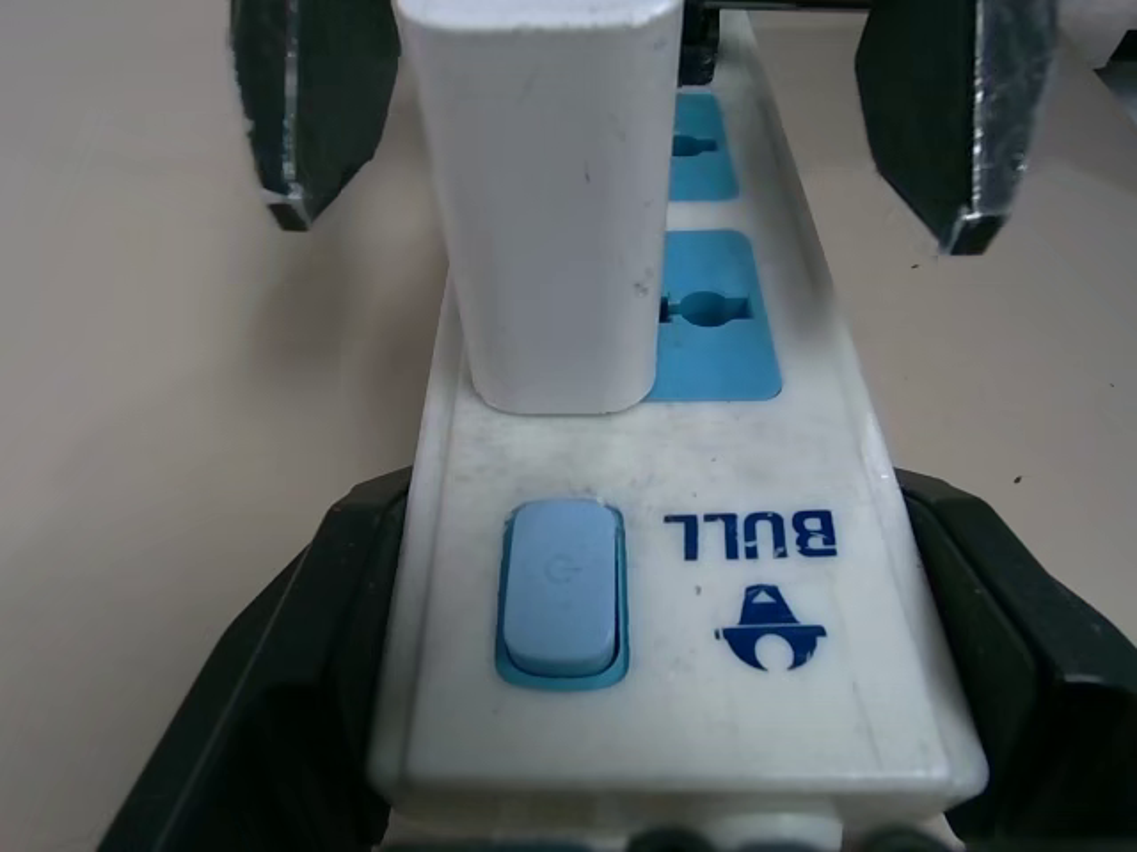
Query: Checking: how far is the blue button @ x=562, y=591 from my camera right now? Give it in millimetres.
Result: Estimated at 69 mm.
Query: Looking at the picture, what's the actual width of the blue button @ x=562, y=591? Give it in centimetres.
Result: I'd estimate 1.1 cm.
